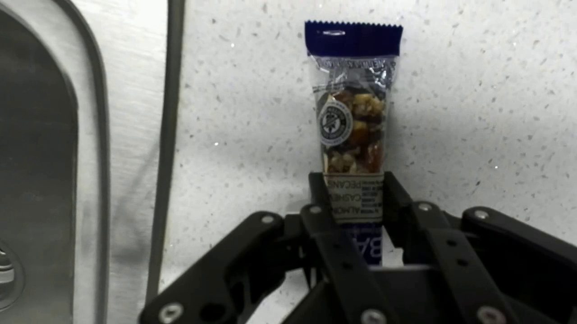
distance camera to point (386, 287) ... 8.8 cm
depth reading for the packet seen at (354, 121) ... 14.7 cm
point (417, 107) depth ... 16.8 cm
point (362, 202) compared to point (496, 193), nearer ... point (362, 202)
